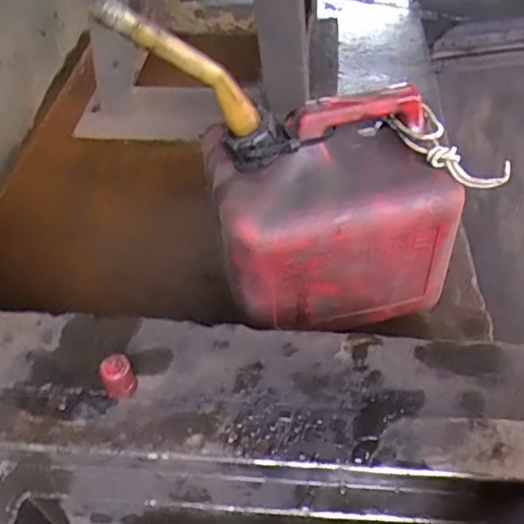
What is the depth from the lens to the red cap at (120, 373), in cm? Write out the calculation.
Opposite edges: (109, 355), (125, 398)
Actual size across the view: about 3.7 cm
Apparent size = sqrt((125 - 109)^2 + (398 - 355)^2) = 46 px
Focal length: about 600 px
Depth = focal length * actual size / apparent size = 600 * 3.7 / 46 = 48.3 cm
